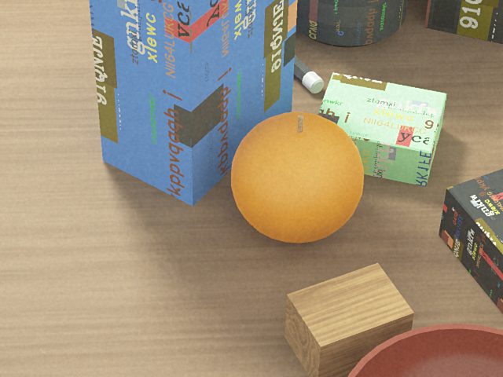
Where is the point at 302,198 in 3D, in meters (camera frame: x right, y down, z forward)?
(0.026, 0.005, 0.648)

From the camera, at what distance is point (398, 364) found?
60.3 centimetres

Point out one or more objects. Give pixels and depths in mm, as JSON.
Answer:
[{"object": "box", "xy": [387, 125], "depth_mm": 720}]

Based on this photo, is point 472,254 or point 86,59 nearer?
point 472,254

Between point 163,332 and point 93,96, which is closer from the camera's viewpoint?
point 163,332

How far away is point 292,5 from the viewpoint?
0.710 m

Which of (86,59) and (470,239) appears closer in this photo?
(470,239)

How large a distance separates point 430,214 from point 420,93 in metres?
0.075

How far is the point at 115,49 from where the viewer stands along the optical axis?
0.668 meters

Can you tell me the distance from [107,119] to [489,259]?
21.9 cm

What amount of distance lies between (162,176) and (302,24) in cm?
16.0

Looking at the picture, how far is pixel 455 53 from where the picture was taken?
0.811 metres

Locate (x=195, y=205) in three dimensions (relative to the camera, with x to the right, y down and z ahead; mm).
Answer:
(-31, 9, 710)

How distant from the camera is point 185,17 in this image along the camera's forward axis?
621 millimetres

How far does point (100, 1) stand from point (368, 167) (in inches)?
7.05

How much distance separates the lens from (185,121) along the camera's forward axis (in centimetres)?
66.9

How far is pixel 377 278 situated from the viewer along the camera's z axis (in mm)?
631

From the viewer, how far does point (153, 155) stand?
0.703 meters
